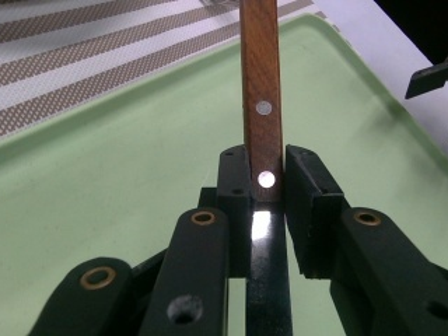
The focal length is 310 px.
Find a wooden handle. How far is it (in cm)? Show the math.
Pixel: (258, 17)
Edge pixels: (244, 101), (279, 100)
Size in the image = √((279 − 244)² + (101 − 100)²) = 35 px
Actual size ≈ 1.2 cm
Depth = focal length × actual size / size in the image = 310 × 1.2 / 35 = 10.6 cm
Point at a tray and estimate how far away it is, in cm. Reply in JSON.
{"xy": [70, 193], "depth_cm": 13.6}
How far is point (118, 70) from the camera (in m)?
0.182
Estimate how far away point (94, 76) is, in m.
0.172
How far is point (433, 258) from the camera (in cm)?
25.0
